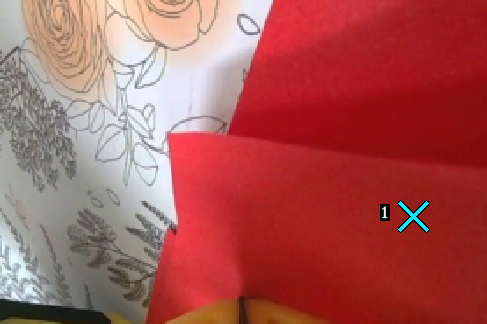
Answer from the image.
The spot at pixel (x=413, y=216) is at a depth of 2.5 inches.
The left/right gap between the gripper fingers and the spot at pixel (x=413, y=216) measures 0.9 inches to the right.
